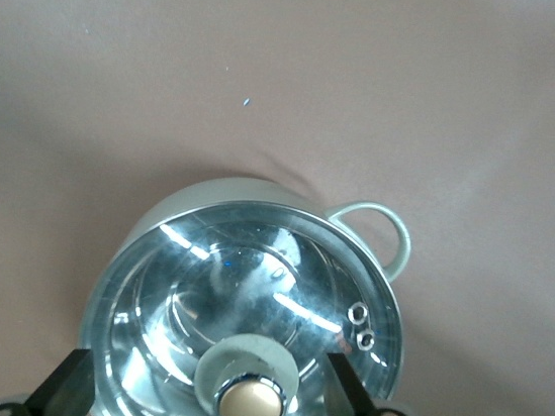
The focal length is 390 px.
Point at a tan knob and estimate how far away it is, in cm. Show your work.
Position in the image: (250, 407)
Endpoints: (218, 407), (282, 407)
Size in the image = 282 - 218 = 64 px
Actual size ≈ 3.8 cm
Distance = focal length * actual size / size in the image = 390 * 3.8 / 64 = 23.2 cm
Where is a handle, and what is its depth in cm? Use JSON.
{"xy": [394, 269], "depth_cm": 29.8}
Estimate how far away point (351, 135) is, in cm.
38.9
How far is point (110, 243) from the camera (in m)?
0.399
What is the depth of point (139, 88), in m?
0.370
